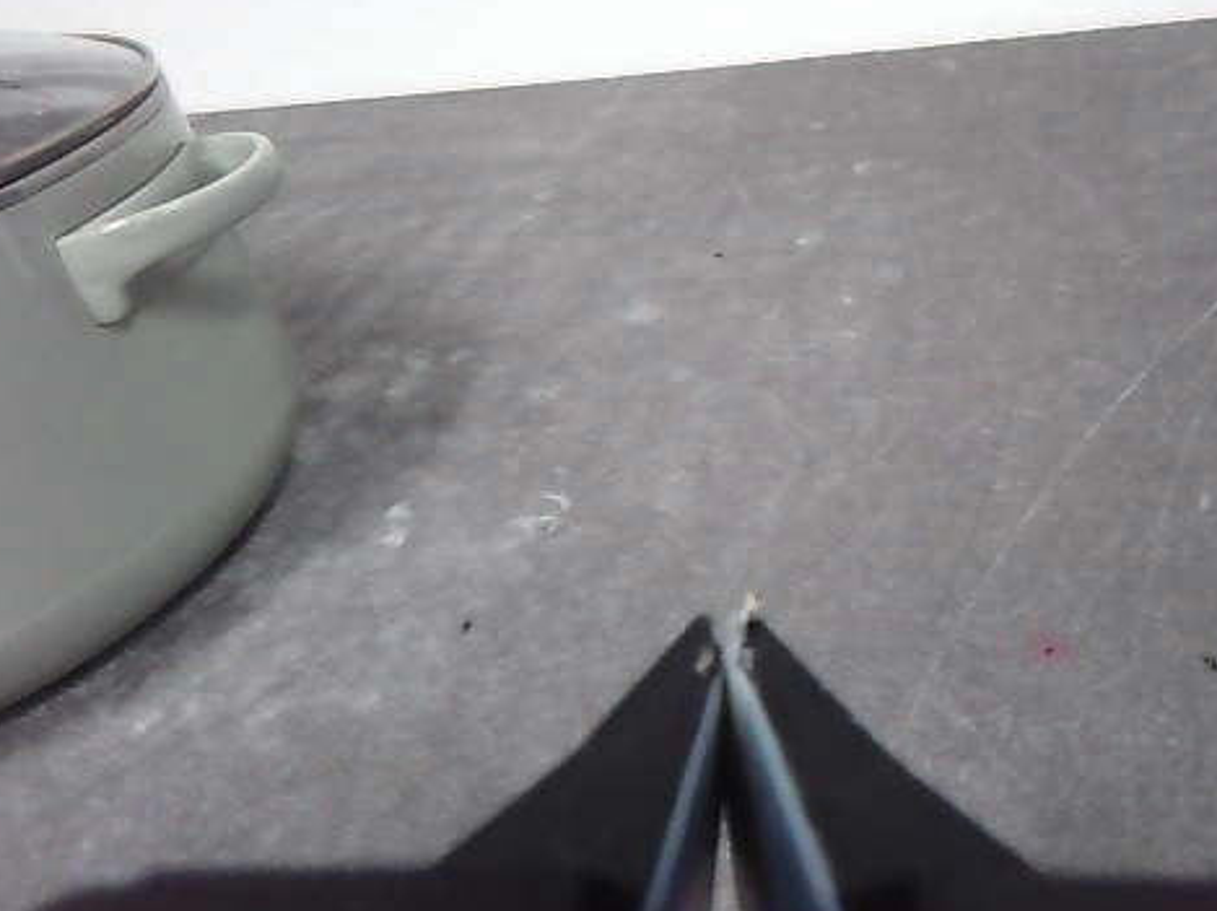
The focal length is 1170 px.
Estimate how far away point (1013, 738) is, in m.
0.27
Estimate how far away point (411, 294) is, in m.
0.53
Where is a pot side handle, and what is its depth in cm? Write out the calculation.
Location: (149, 229)
Edges: (77, 289), (270, 149)
Apparent size = √((270 - 77)² + (289 - 149)²) = 238 px
Real size ≈ 6.2 cm
Distance = focal length × real size / apparent size = 1170 × 6.2 / 238 = 30.5 cm
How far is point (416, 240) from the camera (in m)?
0.58
